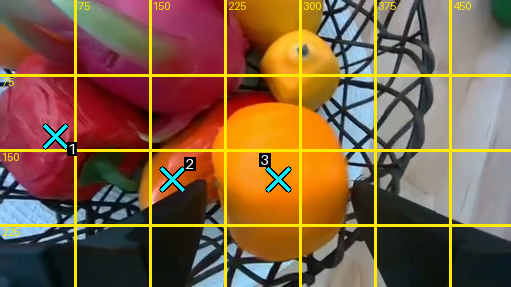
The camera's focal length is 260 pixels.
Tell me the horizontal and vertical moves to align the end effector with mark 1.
left 11.4cm, up 1.5cm
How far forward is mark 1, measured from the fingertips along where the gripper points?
2.8cm
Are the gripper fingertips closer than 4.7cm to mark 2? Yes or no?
no
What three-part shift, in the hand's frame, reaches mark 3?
left 0.2cm, up 0.8cm, back 0.5cm
